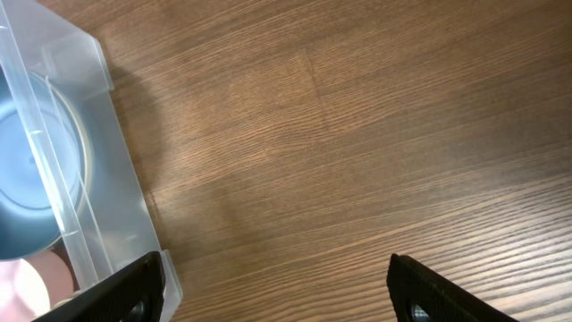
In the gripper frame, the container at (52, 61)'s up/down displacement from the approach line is 1.7 inches up.
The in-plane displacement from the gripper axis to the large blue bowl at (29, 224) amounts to 11.4 inches left and 5.2 inches down.
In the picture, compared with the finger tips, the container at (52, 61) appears higher.
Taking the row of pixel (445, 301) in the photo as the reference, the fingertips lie above it.
